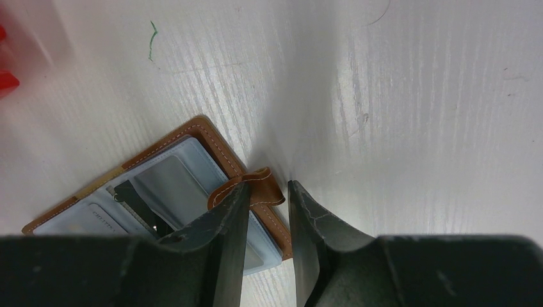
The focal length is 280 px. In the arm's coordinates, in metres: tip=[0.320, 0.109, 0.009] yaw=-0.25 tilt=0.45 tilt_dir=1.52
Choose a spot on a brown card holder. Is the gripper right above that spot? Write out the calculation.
Brown card holder: pixel (266, 195)
Where the gripper would land: (267, 185)
Gap right in the image ≈ 0.000 m
Gap up in the image ≈ -0.006 m
Image right, in the arm's axes = (cos(yaw), sin(yaw)) = (cos(-0.25), sin(-0.25)) = (0.969, -0.247)
Image up, in the arm's axes = (-sin(yaw), cos(yaw)) = (0.247, 0.969)
Move = gap right * image right + gap up * image up = 0.000 * (0.969, -0.247) + (-0.006) * (0.247, 0.969) = (-0.001, -0.006) m
New position = tip + move = (0.320, 0.109) + (-0.001, -0.006) = (0.319, 0.103) m
Distance to move = sqrt((-0.001)^2 + (-0.006)^2) = 0.006 m
Lined up (within 0.02 m)? 0.006 < 0.02, so yes
